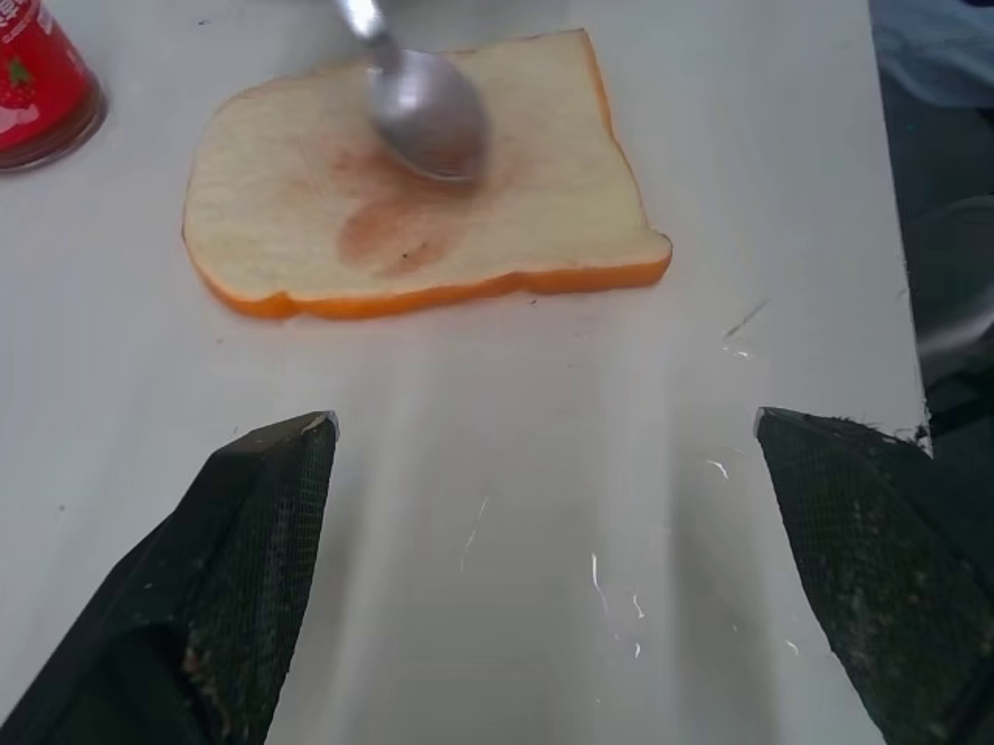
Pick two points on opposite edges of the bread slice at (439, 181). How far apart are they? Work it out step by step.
Physical size ≈ 13.1 cm
Edge pixels: (185, 218), (623, 156)
Apparent size = sqrt((623 - 185)^2 + (218 - 156)^2) = 442 px
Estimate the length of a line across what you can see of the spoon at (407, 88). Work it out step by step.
Physical size ≈ 2.7 cm
Edge pixels: (373, 123), (440, 56)
Apparent size = sqrt((440 - 373)^2 + (123 - 56)^2) = 95 px
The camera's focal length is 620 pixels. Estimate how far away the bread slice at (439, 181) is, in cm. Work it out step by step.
Distance = focal length * physical size / apparent size = 620 * 13.1 / 442 = 18.4 cm
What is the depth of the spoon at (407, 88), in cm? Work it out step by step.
Distance = focal length * physical size / apparent size = 620 * 2.7 / 95 = 17.6 cm
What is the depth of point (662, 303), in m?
0.164
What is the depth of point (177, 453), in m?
0.155
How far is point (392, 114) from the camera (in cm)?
16.3
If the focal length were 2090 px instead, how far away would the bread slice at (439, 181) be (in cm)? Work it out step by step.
Distance = focal length * physical size / apparent size = 2090 * 13.1 / 442 = 61.9 cm
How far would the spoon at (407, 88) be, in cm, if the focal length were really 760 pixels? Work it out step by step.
Distance = focal length * physical size / apparent size = 760 * 2.7 / 95 = 21.6 cm
